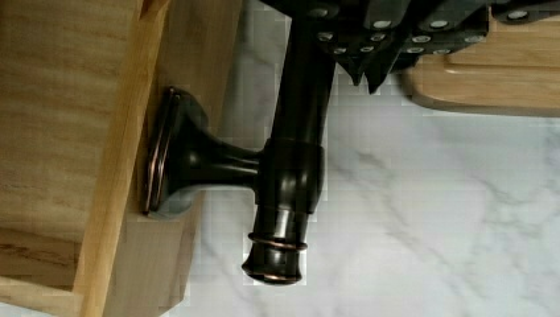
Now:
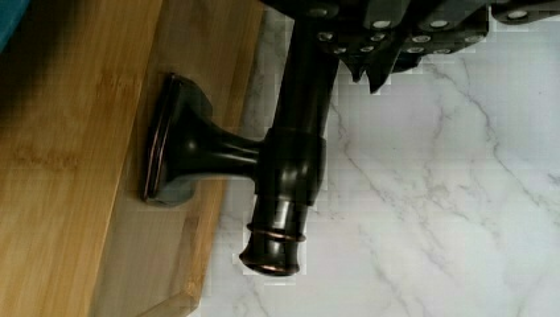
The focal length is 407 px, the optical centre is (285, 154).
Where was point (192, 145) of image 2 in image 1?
moved
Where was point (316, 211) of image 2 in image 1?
hidden
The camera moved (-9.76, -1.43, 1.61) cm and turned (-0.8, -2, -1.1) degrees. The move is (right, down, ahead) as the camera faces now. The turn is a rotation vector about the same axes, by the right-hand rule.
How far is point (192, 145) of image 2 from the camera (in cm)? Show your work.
Match in image 1: it moved, so can't triangulate
Depth by eye ~ 13.8 cm
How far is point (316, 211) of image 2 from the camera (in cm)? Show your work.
Match in image 1: hidden, so can't triangulate
Depth by eye ~ 24.6 cm
